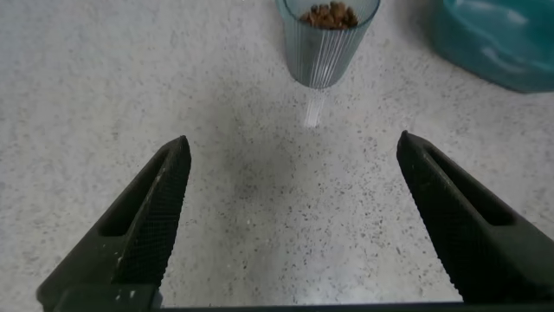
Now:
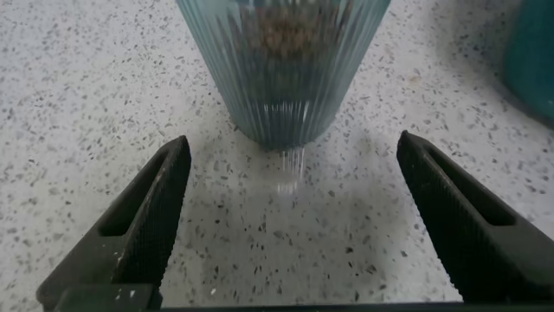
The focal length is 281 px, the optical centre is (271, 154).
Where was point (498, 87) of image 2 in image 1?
[429, 45]
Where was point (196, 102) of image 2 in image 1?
[269, 68]
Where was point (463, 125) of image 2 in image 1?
[410, 67]
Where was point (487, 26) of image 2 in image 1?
[425, 9]
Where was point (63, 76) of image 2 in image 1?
[188, 60]
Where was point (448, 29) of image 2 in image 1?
[403, 12]
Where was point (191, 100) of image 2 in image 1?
[266, 67]
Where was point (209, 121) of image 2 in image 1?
[279, 77]
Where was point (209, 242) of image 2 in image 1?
[292, 134]
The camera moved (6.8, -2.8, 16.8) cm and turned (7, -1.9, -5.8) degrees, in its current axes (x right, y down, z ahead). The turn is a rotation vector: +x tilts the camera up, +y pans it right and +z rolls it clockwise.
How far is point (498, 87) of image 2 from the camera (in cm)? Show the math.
In image 1: (429, 45)
Lens distortion: small
Without the rotation = (429, 45) rotated by (-7, 1.9, 5.8) degrees = (444, 98)
Shift in x = 444 - 498 = -54 px
Pixels from centre = 444 - 271 = 173 px
Depth = (focal length * move right - pixels from centre * move ahead) / shift = (281 * 6.8 - 173 * 16.8) / (-54) = (1910.8 - 2906.4) / (-54) = -995.6 / (-54) = 18.4 cm
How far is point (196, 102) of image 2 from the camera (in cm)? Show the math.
In image 1: (269, 68)
Lens distortion: small
Without the rotation = (269, 68) rotated by (-7, 1.9, 5.8) degrees = (285, 105)
Shift in x = 285 - 196 = 89 px
Pixels from centre = 285 - 271 = 14 px
Depth = (focal length * move right - pixels from centre * move ahead) / shift = (281 * 6.8 - 14 * 16.8) / 89 = (1910.8 - 235.2) / 89 = 1675.6 / 89 = 18.8 cm
